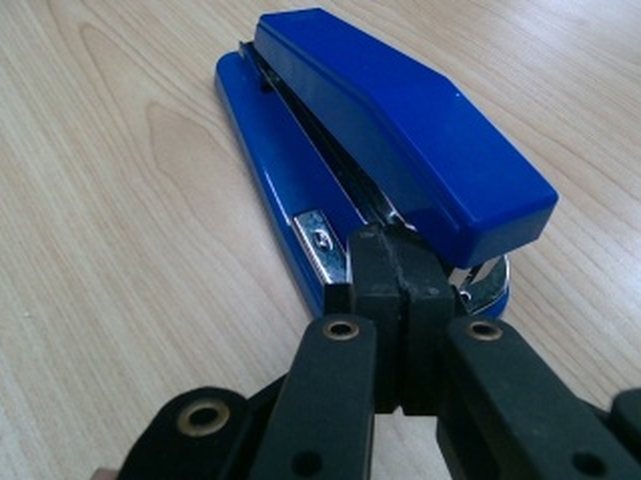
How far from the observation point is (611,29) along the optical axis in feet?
0.756

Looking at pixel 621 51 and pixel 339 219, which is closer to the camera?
pixel 339 219

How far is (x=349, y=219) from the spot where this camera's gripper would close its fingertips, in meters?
0.016

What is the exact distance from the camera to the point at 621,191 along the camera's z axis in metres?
0.163

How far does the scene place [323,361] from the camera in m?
0.064

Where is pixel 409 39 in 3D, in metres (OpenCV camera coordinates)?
(0.043, -0.097, 0.207)

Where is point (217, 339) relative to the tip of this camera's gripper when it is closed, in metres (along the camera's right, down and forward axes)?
(-0.044, 0.021, 0.009)

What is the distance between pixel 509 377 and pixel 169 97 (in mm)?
159

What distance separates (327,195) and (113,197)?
0.233 feet

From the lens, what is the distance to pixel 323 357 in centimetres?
6.5

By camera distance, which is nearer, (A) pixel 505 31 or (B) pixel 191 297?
(B) pixel 191 297

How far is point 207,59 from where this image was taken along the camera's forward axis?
0.186 metres

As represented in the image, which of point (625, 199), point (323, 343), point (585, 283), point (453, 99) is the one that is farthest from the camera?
point (625, 199)

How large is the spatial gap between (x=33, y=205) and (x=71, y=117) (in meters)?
0.040

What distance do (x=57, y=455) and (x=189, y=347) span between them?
0.118ft

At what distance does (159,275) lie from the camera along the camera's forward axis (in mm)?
130

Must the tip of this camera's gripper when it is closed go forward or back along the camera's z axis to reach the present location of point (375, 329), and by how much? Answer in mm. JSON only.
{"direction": "back", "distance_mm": 34}

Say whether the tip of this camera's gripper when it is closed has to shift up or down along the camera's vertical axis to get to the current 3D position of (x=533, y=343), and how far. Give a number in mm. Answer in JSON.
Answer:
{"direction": "down", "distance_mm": 24}

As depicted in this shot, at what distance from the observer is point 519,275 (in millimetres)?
138

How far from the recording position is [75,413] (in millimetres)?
108

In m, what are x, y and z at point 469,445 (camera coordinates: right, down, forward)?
(0.023, 0.031, 0.064)

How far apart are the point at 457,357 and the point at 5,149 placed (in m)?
0.160

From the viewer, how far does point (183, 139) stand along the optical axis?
0.524 ft

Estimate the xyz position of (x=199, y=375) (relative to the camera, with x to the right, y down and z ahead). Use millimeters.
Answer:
(-31, 35, 115)

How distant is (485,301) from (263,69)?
115 mm

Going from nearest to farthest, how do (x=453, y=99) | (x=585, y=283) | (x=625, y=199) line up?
(x=453, y=99) < (x=585, y=283) < (x=625, y=199)

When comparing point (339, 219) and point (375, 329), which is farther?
point (339, 219)
